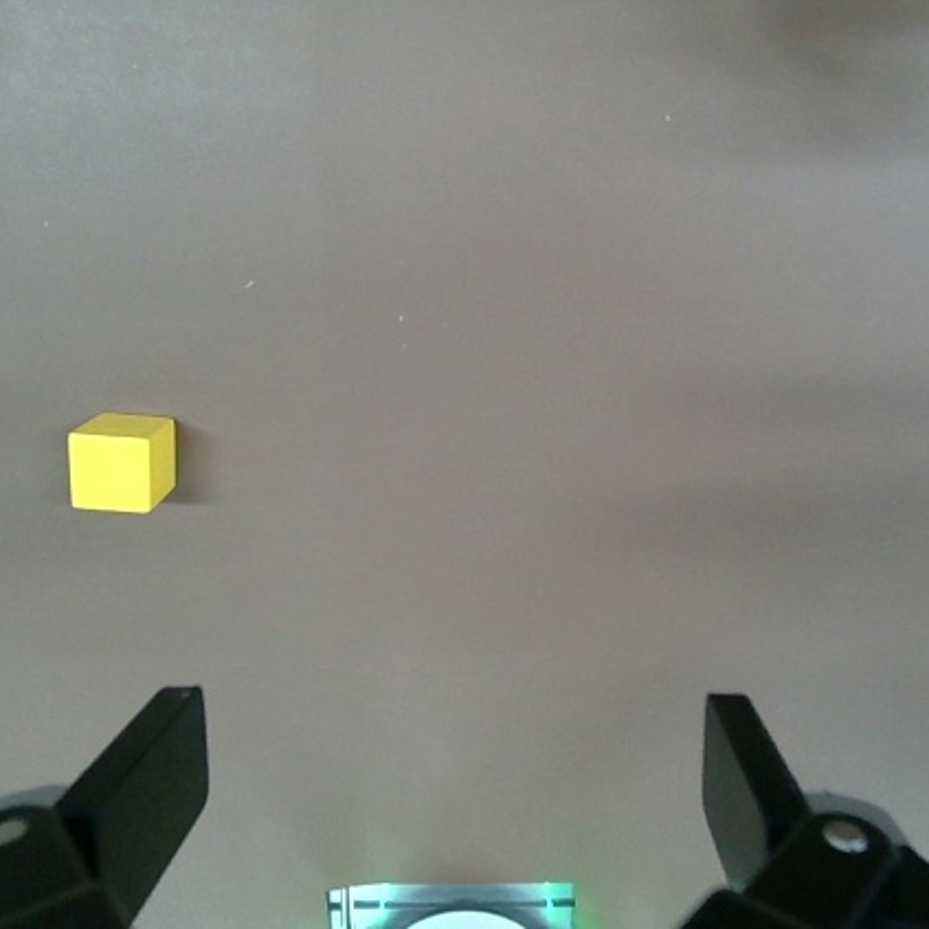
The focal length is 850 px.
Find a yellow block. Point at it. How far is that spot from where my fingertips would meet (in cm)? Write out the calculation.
Where the fingertips would meet: at (463, 714), depth: about 16.4 cm
Yellow block: at (121, 451), depth: about 52.2 cm
Forward = object depth - fingertip depth = 52.2 - 16.4 = 35.8 cm
Right of the fingertips: about -23.4 cm
Down from the fingertips: about -3.1 cm
Total distance = sqrt(forward^2 + right^2 + down^2) = sqrt(35.8^2 + (-23.4)^2 + (-3.1)^2) = 42.9 cm
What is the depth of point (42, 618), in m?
0.601
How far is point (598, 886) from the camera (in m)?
0.676
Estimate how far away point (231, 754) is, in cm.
63.4
